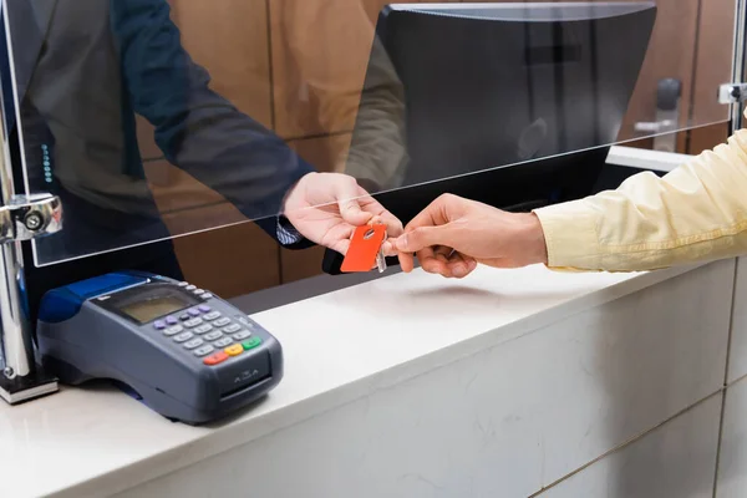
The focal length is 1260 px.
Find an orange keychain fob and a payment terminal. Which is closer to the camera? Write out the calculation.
Orange keychain fob: pixel (364, 248), depth: about 119.6 cm
Payment terminal: pixel (159, 344), depth: about 95.8 cm
Depths: 95.8 < 119.6
Closer: payment terminal
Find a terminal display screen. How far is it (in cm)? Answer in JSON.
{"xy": [153, 308], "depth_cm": 100.8}
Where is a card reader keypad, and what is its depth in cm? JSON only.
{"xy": [208, 331], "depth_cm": 98.5}
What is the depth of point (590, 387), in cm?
124.5
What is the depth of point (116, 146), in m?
1.000
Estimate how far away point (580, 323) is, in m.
1.215
